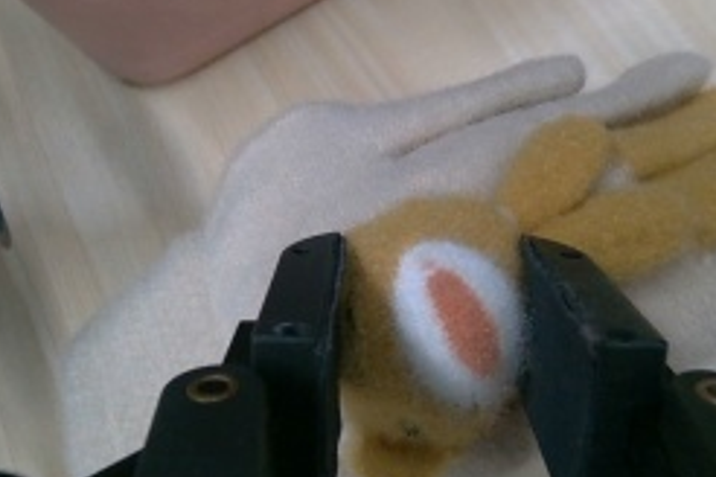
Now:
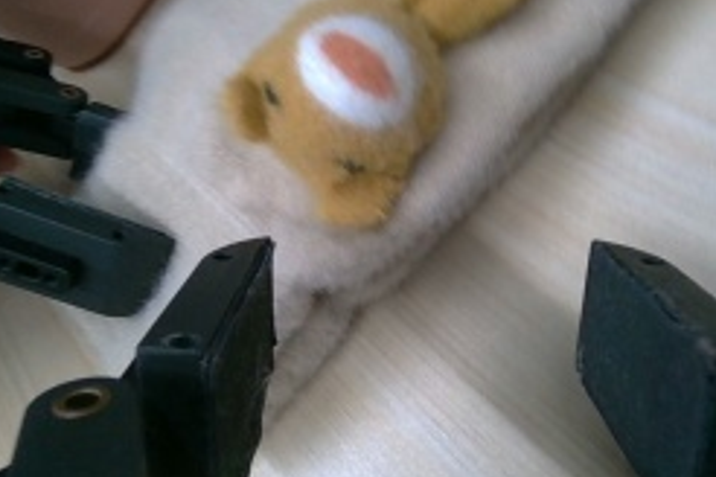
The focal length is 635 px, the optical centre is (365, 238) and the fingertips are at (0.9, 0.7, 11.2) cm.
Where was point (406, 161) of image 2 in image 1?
[477, 438]
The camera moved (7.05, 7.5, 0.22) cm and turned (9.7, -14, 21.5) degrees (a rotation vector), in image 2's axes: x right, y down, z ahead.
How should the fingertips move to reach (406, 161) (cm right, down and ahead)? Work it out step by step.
In image 1: (477, 438)
Lens distortion: small
With the camera's turn undone = (477, 438) rotated by (-9.7, 14, -21.5) degrees = (760, 490)
Parallax in x = 760 - 406 = 354 px
Pixels from centre = 760 - 365 = 395 px
Depth = (focal length × move right - pixels from centre × move ahead) / parallax = (635 × 7.05 - 395 × 0.22) / 354 = (4476.75 - 86.9) / 354 = 4389.85 / 354 = 12.4 cm
Right of the camera = (x - centre x) × depth / focal length = (406 - 365) × 12.4 / 635 = 0.8 cm
Down from the camera = (y - centre y) × depth / focal length = (161 - 238) × 12.4 / 635 = -1.5 cm
Offset = (right, down, depth) - fingertips = (0.8, -1.5, 12.4) - (0.9, 0.7, 11.2) = (-0.1, -2.2, 1.2) cm
Would closing now pinch that exact spot? no
